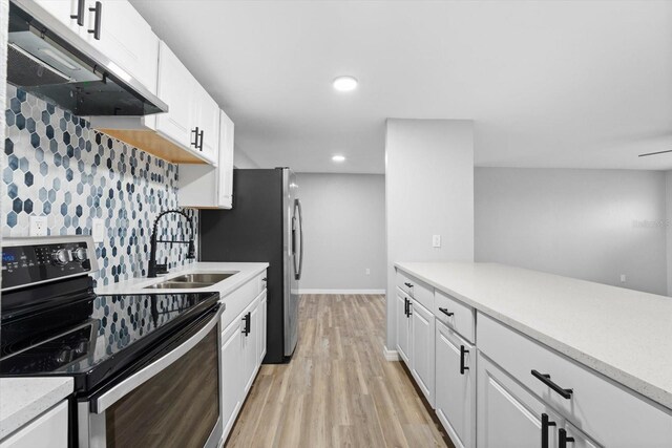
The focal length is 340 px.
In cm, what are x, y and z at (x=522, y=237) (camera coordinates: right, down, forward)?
(338, 25, 620)

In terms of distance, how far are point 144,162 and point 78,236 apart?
0.88 m

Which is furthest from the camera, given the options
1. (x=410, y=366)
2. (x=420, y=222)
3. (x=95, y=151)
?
(x=420, y=222)

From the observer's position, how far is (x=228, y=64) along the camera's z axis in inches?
84.7

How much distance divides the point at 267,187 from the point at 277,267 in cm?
71

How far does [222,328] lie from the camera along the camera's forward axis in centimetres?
172

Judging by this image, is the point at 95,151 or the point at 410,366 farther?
the point at 410,366

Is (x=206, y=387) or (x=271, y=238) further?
(x=271, y=238)

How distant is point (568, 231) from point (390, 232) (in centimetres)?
482

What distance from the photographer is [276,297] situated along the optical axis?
3.00 m

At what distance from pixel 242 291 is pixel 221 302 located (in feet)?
1.43

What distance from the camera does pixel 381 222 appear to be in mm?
6398

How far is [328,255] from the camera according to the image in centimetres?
636

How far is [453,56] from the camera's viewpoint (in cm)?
205

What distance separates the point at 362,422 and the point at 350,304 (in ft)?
11.1

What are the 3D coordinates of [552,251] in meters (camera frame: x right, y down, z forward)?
(3.94, 0.50, 6.21)

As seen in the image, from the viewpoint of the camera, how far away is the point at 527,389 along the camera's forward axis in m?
1.10

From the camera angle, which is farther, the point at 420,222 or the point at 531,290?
the point at 420,222

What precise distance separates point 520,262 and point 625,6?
5293 mm

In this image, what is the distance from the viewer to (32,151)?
1299mm

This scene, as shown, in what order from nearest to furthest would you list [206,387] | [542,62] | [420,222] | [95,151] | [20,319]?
[20,319] → [206,387] → [95,151] → [542,62] → [420,222]

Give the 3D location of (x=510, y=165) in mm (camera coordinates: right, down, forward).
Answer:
(3045, -1024, 5945)

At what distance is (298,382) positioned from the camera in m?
2.65
